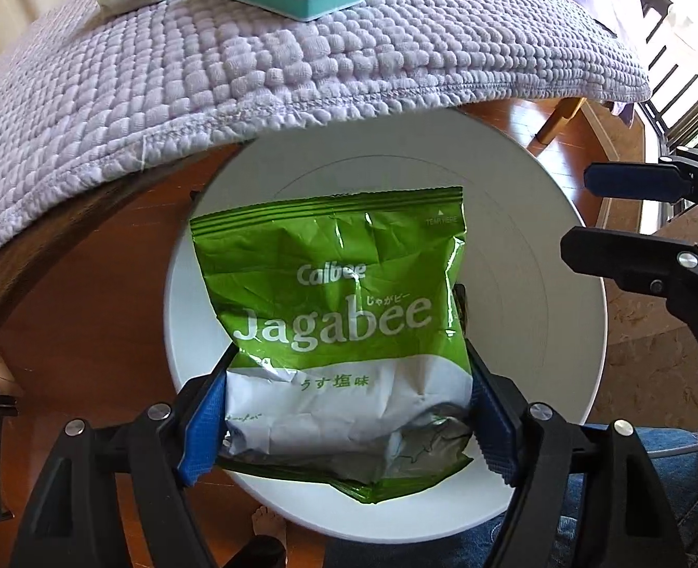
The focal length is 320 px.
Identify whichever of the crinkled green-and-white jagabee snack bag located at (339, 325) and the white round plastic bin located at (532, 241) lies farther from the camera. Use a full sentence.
Of the crinkled green-and-white jagabee snack bag located at (339, 325) and the white round plastic bin located at (532, 241), the more remote from the camera is the white round plastic bin.
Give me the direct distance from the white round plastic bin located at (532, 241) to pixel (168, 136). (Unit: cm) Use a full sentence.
The segment joining the white round plastic bin located at (532, 241) and pixel (168, 136) has a length of 23.9 centimeters.
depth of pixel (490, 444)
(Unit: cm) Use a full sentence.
Pixel (490, 444) is at a depth of 7.4 centimeters.
